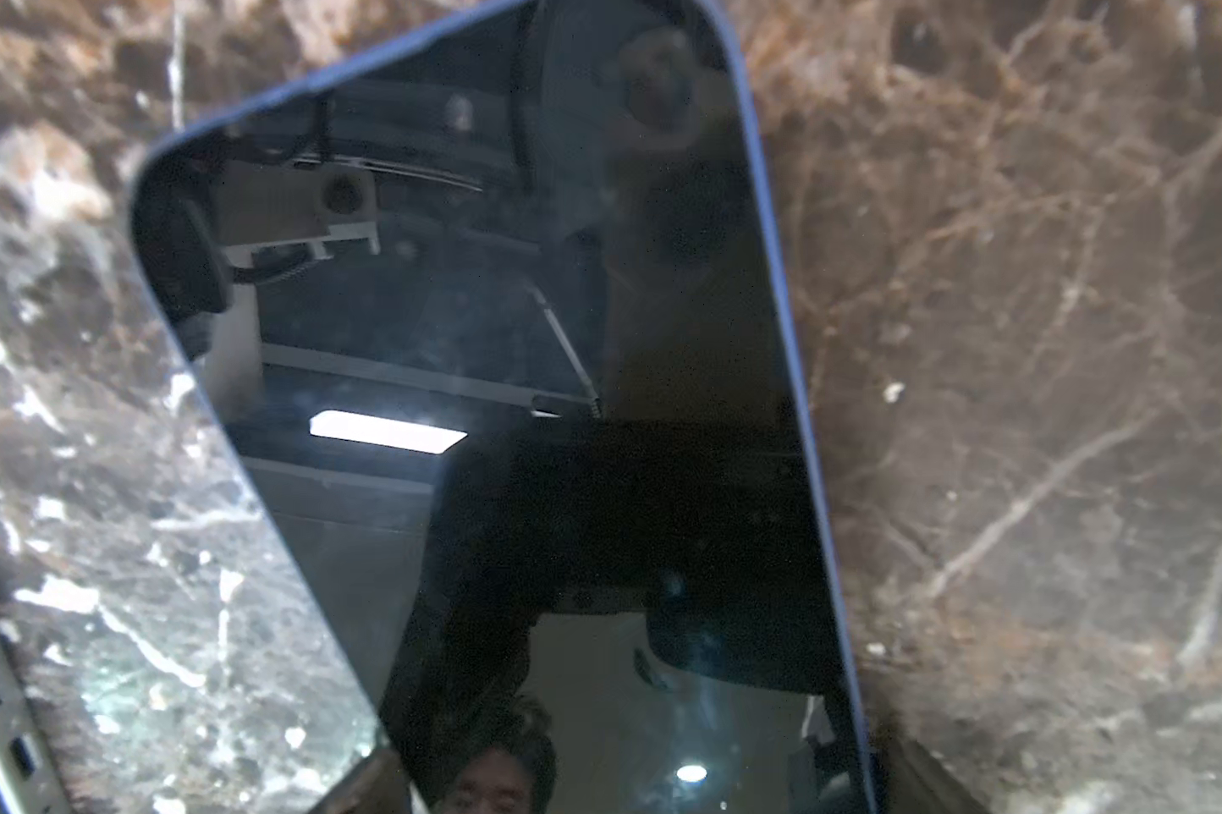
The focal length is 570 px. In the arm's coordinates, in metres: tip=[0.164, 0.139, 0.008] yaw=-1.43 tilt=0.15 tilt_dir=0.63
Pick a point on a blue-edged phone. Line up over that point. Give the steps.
Blue-edged phone: pixel (462, 258)
Spot straight below the gripper: (639, 770)
Gap right in the image: about -0.023 m
Gap up in the image: about 0.076 m
Image right, in the arm's axes = (cos(yaw), sin(yaw)) = (cos(-1.43), sin(-1.43)) = (0.140, -0.990)
Image up, in the arm's axes = (-sin(yaw), cos(yaw)) = (0.990, 0.140)
Move = gap right * image right + gap up * image up = -0.023 * (0.140, -0.990) + 0.076 * (0.990, 0.140) = (0.072, 0.033) m
New position = tip + move = (0.164, 0.139) + (0.072, 0.033) = (0.236, 0.172) m
Distance to move = sqrt(0.072^2 + 0.033^2) = 0.079 m
Lined up to begin with (within 0.02 m)? 0.079 >= 0.02, so no
